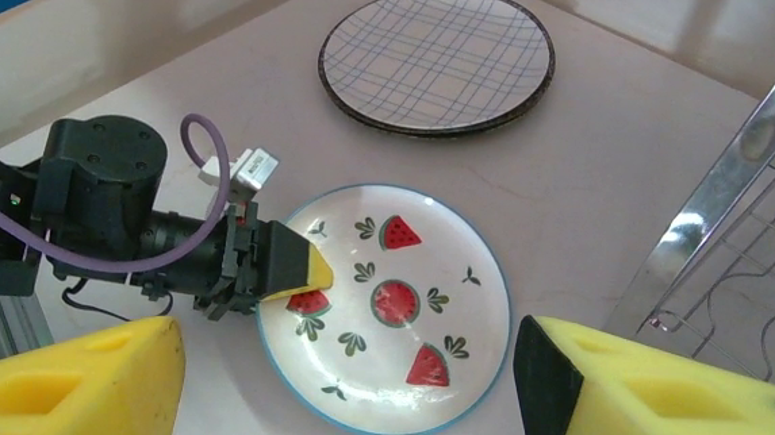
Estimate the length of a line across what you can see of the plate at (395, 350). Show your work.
True size ≈ 20.5 cm
Edge pixels: (349, 428), (428, 195)
Size in pixels = √((428 − 349)² + (428 − 195)²) = 246 px
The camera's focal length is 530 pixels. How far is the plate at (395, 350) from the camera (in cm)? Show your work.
Depth = focal length × true size / size in pixels = 530 × 20.5 / 246 = 44.2 cm
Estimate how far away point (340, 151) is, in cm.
57.9
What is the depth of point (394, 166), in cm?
55.5
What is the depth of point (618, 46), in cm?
64.2
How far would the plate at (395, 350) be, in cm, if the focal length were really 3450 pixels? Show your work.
Depth = focal length × true size / size in pixels = 3450 × 20.5 / 246 = 287.5 cm
